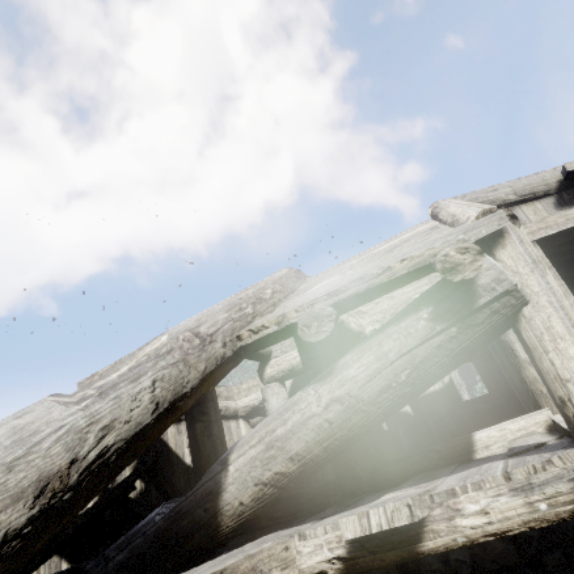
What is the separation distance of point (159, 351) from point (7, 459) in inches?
44.5

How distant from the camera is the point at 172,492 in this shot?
564 cm

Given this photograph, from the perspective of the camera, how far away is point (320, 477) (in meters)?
12.5

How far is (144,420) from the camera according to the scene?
2.35m

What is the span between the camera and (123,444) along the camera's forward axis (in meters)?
2.18

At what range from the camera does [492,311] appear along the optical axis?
2.94 meters

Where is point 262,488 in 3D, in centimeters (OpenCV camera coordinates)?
(-18, 156, 339)

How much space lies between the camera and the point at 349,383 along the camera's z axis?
3.23 meters

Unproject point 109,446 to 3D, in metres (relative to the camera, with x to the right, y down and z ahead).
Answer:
(-0.84, 0.75, 2.09)

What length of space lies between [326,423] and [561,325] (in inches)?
70.5

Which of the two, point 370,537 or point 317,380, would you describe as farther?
point 317,380

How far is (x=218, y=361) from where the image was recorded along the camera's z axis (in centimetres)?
322

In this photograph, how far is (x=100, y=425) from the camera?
208 cm

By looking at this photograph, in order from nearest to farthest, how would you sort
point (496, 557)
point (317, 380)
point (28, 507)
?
1. point (28, 507)
2. point (317, 380)
3. point (496, 557)

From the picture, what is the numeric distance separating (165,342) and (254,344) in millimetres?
1291

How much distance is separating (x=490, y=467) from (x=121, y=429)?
2.74m

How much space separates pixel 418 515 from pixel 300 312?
5.10 feet

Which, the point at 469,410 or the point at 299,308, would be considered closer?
the point at 299,308

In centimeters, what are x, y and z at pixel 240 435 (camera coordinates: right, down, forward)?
(-121, 391, 1143)

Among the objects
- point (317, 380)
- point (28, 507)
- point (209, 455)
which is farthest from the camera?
point (209, 455)

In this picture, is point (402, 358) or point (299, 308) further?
point (299, 308)

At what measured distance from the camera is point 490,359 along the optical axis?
11.1 metres

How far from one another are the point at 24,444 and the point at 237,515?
215 centimetres
